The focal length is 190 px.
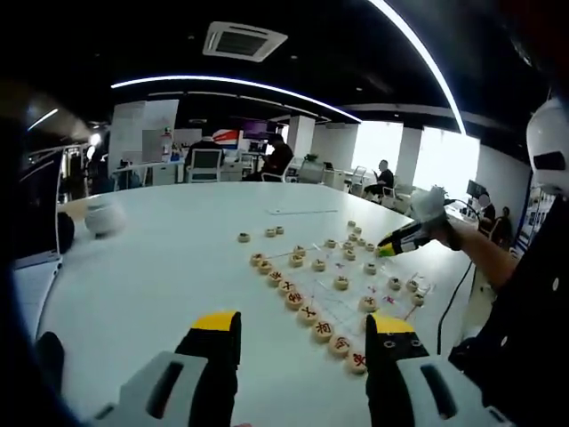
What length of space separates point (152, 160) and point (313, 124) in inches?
207.05

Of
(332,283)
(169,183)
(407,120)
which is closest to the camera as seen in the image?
(332,283)

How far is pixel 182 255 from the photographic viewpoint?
0.994 ft

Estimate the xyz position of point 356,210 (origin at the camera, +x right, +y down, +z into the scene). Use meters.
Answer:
(0.259, -0.087, 0.813)

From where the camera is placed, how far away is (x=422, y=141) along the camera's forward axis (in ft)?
11.391

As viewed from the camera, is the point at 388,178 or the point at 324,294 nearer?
the point at 324,294

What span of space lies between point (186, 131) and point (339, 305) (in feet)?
20.021

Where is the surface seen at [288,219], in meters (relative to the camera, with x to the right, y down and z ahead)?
(-0.030, -0.032, 0.572)

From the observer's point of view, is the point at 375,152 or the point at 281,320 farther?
the point at 375,152

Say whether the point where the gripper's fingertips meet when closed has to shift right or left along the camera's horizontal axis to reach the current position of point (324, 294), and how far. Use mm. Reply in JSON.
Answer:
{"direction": "right", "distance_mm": 44}

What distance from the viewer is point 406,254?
450mm

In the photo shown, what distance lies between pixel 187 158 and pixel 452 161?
16.984 ft

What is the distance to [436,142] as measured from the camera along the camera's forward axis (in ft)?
10.478

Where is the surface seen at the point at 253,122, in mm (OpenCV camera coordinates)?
(-790, -1911, 2878)

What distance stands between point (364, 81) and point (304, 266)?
4.010 metres

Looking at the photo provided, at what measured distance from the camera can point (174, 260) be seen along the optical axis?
0.284m

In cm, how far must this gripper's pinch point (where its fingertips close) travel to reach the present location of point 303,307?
11.8

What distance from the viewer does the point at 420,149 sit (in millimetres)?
3572

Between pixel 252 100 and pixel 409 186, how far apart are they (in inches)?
193.13

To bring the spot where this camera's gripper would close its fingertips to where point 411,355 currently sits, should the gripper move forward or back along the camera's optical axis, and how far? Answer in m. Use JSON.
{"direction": "back", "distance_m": 0.067}

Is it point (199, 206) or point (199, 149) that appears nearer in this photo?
point (199, 206)

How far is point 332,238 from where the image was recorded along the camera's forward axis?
1.576ft

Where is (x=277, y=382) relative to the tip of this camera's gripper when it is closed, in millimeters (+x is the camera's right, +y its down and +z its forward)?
(-17, 98, 12)

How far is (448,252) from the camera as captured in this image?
0.515 meters

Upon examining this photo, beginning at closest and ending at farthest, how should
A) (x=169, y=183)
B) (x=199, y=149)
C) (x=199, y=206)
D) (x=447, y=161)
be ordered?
(x=199, y=206) < (x=199, y=149) < (x=169, y=183) < (x=447, y=161)

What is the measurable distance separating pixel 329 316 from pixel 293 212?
1.480ft
